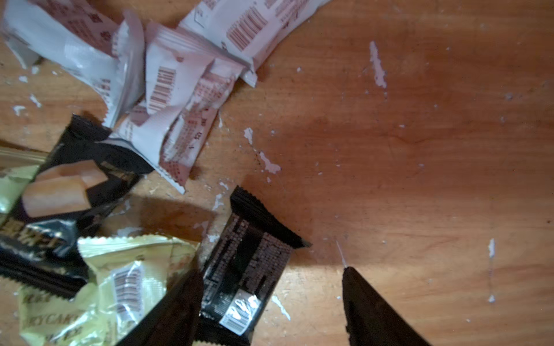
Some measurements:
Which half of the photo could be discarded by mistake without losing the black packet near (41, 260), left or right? right
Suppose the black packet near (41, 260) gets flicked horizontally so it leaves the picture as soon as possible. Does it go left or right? left
